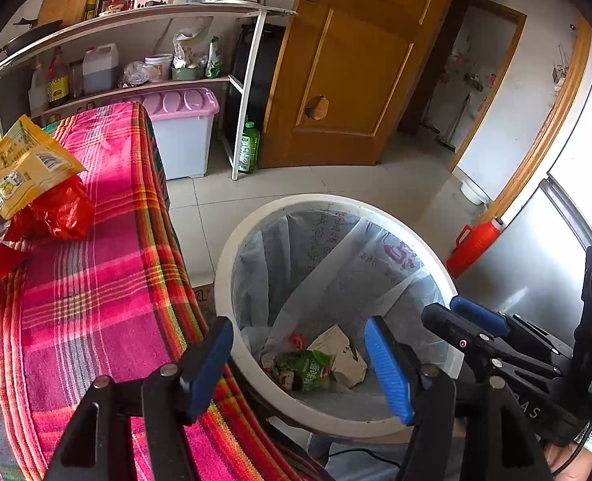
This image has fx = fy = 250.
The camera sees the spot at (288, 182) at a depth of 111.5 centimetres.
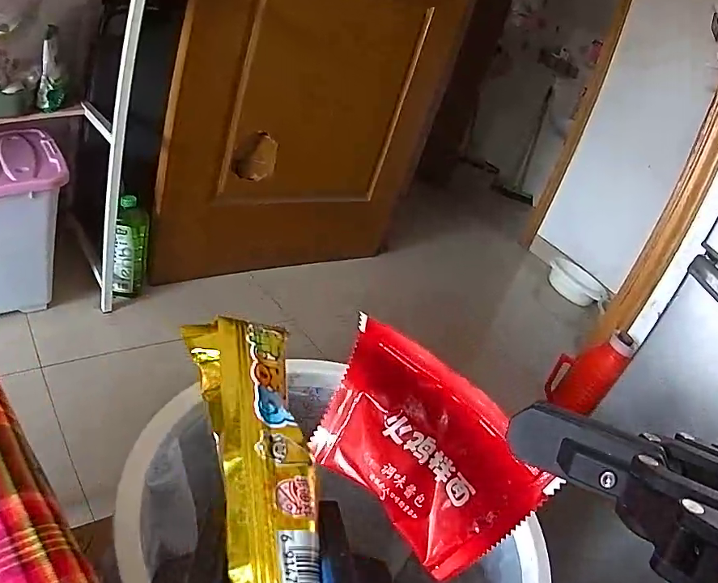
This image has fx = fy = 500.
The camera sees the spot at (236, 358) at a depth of 12.6 centimetres.
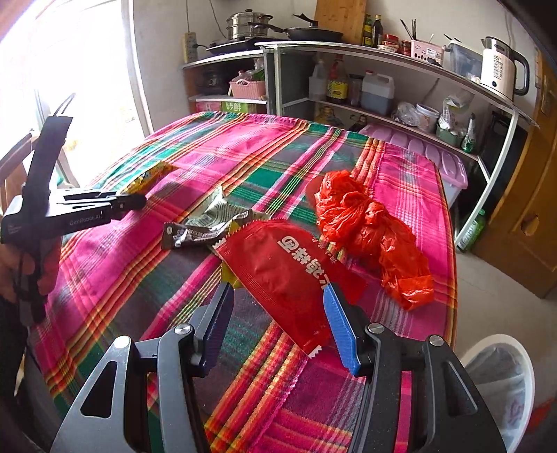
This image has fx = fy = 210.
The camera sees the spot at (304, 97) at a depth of 101.0 centimetres.
